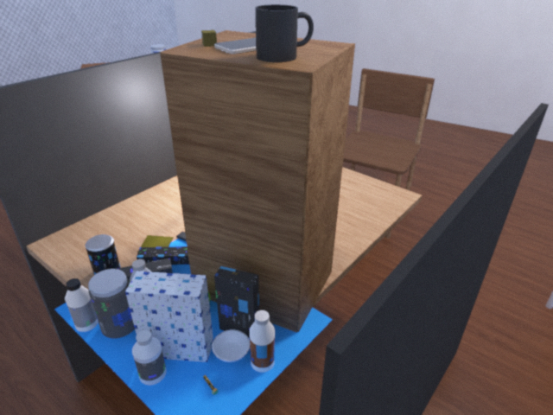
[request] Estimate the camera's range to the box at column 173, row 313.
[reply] about 0.879 m
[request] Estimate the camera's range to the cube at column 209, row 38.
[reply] about 0.834 m
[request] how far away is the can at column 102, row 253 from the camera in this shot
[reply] about 1.136 m
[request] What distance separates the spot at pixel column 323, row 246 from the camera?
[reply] about 1.053 m
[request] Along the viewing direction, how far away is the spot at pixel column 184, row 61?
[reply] about 0.783 m
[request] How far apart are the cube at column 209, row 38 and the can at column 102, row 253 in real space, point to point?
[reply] about 0.648 m
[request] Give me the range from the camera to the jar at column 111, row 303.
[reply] about 0.947 m
